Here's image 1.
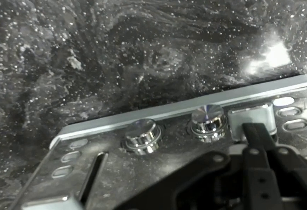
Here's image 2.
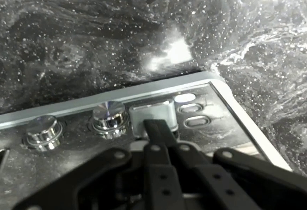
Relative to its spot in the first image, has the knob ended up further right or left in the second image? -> left
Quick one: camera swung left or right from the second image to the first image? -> left
